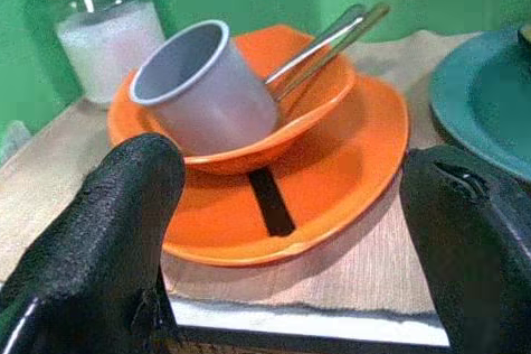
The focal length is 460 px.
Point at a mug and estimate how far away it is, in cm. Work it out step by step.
Pixel: (196, 83)
Edges: (160, 123), (250, 67)
Span in pixels = √((250 - 160)² + (123 - 67)²) = 106 px
Physical span ≈ 6.9 cm
Depth = focal length × physical span / span in pixels = 460 × 6.9 / 106 = 29.9 cm
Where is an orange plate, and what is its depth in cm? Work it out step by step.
Pixel: (340, 167)
Edges: (171, 252), (408, 121)
Span in pixels = √((408 - 171)² + (252 - 121)²) = 271 px
Physical span ≈ 17.7 cm
Depth = focal length × physical span / span in pixels = 460 × 17.7 / 271 = 30.0 cm
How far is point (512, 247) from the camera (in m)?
0.06
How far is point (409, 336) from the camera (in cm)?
21.7
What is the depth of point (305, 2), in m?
0.46
